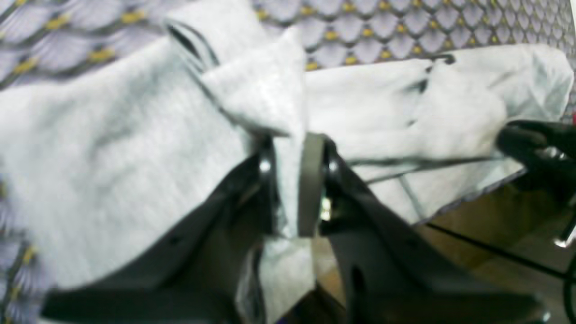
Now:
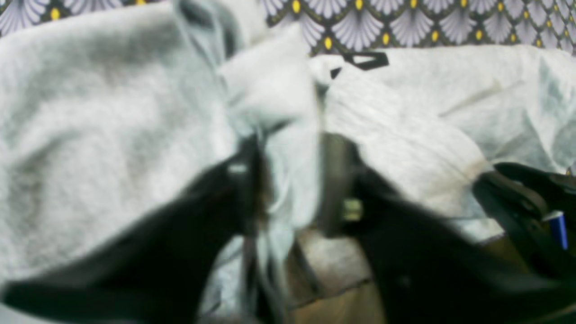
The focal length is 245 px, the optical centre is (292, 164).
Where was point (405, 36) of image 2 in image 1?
[456, 42]
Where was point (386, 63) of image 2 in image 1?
[454, 60]
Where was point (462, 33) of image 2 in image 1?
[486, 37]
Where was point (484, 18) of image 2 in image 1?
[497, 26]
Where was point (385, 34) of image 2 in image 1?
[446, 41]
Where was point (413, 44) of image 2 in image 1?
[461, 46]
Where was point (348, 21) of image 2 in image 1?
[426, 35]
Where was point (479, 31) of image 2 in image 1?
[495, 35]
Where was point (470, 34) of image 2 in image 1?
[490, 37]
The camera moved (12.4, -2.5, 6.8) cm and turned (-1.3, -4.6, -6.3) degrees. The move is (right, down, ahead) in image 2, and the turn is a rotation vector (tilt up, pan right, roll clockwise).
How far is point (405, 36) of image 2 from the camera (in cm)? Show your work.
In image 1: (456, 42)
Lens distortion: small
Without the rotation = (456, 42) rotated by (1.3, 4.6, 6.3) degrees = (502, 48)
Parallax in x = 502 - 405 = 97 px
Pixels from centre = 502 - 292 = 210 px
Depth = (focal length * move right - pixels from centre * move ahead) / parallax = (245 * 12.4 - 210 * 6.8) / 97 = (3038 - 1428) / 97 = 1610 / 97 = 16.6 cm
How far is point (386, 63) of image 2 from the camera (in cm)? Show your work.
In image 1: (454, 60)
Lens distortion: small
Without the rotation = (454, 60) rotated by (1.3, 4.6, 6.3) degrees = (497, 68)
Parallax in x = 497 - 386 = 111 px
Pixels from centre = 497 - 292 = 205 px
Depth = (focal length * move right - pixels from centre * move ahead) / parallax = (245 * 12.4 - 205 * 6.8) / 111 = (3038 - 1394) / 111 = 1644 / 111 = 14.8 cm
